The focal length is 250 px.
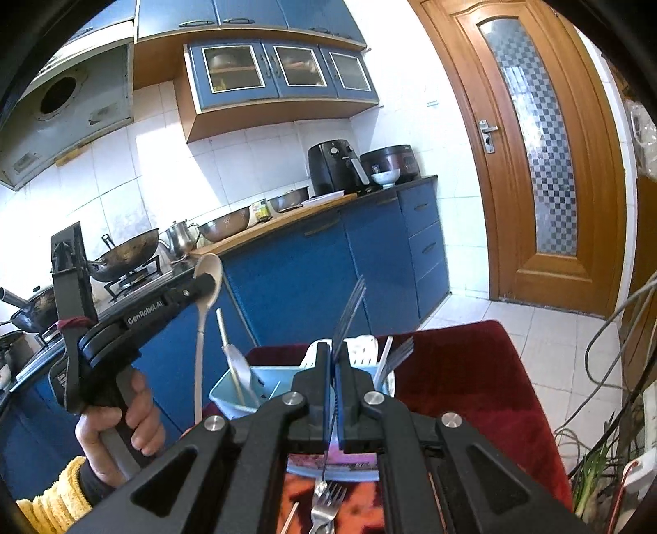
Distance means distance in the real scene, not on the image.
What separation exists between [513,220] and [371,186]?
792 millimetres

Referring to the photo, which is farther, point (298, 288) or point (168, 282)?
point (298, 288)

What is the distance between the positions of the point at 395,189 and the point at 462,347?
2.852ft

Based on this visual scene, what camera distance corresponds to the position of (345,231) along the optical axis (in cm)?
93.1

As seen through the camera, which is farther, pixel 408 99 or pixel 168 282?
pixel 408 99

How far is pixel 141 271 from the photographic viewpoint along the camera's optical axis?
71.5cm

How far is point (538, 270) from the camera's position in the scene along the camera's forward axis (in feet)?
3.397

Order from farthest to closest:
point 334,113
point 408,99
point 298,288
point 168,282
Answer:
point 334,113 → point 408,99 → point 298,288 → point 168,282

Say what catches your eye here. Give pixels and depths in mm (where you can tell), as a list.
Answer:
- thin metal fork [349,308]
- dark red cloth [472,378]: 319 mm
- spatula-like utensil [236,362]: 274 mm
- yellow sleeve [53,493]

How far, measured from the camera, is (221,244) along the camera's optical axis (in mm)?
657

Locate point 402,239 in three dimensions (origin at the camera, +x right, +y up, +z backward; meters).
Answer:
(0.349, 0.219, -1.164)

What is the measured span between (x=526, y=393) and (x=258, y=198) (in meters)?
1.306

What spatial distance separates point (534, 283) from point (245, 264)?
4.734 feet

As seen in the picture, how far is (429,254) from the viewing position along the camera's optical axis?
4.427 ft

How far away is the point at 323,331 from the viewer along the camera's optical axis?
0.926 metres

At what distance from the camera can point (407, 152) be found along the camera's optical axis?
1.203 m

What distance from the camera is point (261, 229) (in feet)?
2.331

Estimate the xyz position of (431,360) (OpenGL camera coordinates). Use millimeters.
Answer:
(172, -126, -387)
